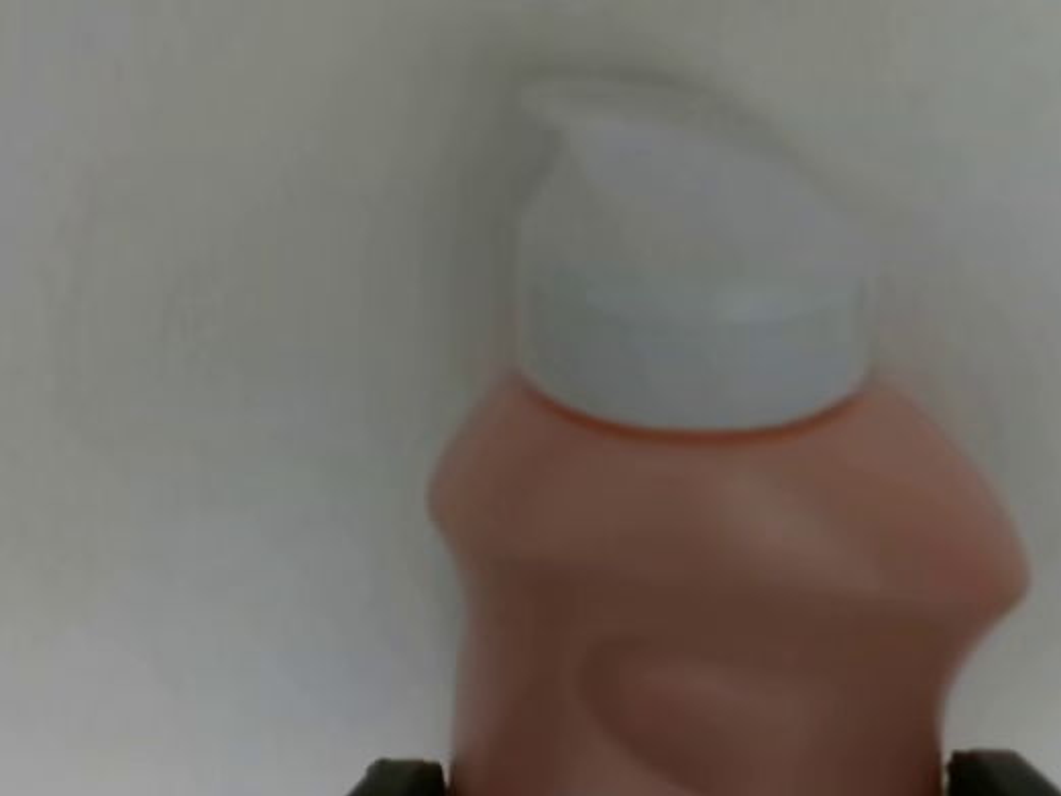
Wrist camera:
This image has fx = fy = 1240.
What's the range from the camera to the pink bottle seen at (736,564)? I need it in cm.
9.8 centimetres

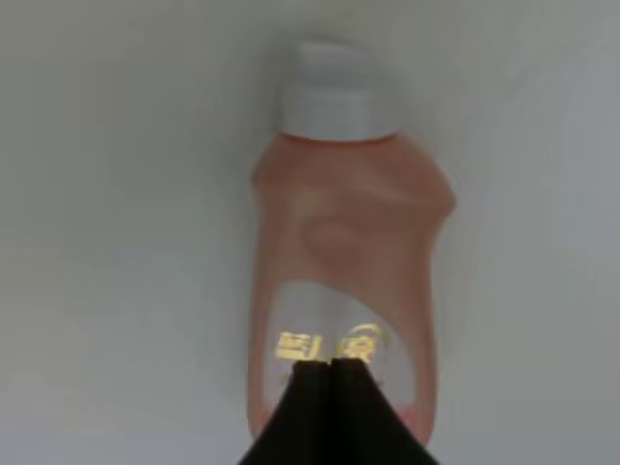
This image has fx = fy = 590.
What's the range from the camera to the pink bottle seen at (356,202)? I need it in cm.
15.6 centimetres

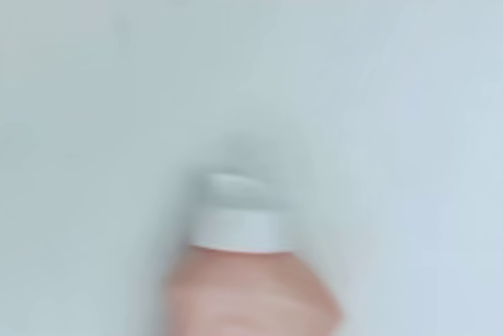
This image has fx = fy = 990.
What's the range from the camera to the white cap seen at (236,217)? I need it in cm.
27.6 centimetres

